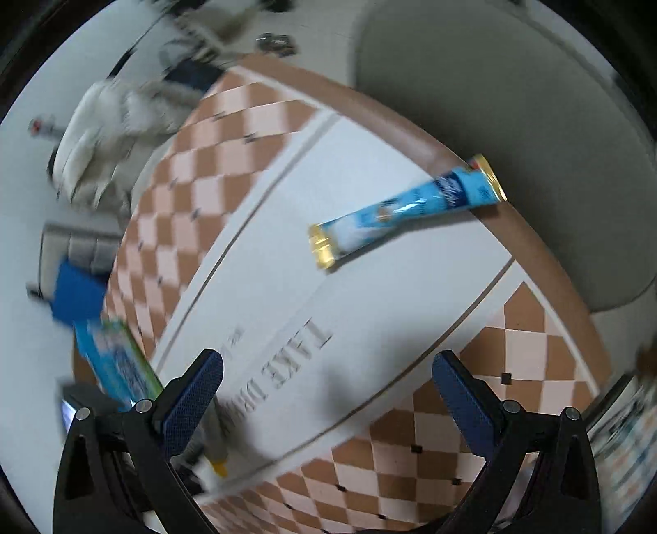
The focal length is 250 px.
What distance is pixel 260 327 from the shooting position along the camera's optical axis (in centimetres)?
26.9

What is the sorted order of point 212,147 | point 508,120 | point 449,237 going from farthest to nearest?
point 212,147 > point 449,237 > point 508,120

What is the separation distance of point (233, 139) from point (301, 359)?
28.1 centimetres

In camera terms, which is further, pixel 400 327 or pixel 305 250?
pixel 305 250

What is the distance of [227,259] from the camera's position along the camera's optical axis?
0.927 ft

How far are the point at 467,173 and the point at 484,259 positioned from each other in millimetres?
77

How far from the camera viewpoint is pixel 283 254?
258 millimetres

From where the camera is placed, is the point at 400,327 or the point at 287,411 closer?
the point at 400,327

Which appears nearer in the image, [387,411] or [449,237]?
[449,237]

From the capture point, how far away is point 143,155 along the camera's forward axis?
0.74 m

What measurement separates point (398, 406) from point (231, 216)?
278 mm

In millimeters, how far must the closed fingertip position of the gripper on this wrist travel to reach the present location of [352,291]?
111

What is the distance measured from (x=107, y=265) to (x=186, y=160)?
0.96 m

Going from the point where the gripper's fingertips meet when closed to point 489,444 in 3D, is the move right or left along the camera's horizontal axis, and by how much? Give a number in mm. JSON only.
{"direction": "right", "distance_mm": 52}

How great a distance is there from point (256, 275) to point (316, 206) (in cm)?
9.9

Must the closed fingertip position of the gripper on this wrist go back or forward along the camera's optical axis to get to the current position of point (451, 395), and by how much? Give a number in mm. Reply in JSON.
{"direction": "back", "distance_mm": 43}

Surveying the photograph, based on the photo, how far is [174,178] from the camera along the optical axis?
0.32m

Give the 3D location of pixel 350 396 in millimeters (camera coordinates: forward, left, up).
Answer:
(237, -28, -120)

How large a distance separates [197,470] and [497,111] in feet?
2.17

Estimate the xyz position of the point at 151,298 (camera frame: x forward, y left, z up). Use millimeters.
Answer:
(338, 275, -32)

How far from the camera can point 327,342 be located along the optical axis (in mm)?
244

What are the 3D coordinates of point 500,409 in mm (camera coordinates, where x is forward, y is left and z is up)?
(62, -60, -44)

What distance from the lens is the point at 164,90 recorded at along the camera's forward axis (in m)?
0.61

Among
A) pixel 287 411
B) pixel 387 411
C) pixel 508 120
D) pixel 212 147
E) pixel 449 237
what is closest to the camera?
pixel 508 120

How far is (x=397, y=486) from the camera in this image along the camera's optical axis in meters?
0.22

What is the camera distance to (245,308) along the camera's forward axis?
27.6 centimetres

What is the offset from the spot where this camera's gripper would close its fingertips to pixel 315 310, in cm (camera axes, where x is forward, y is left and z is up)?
(11.9, 0.9, 0.5)
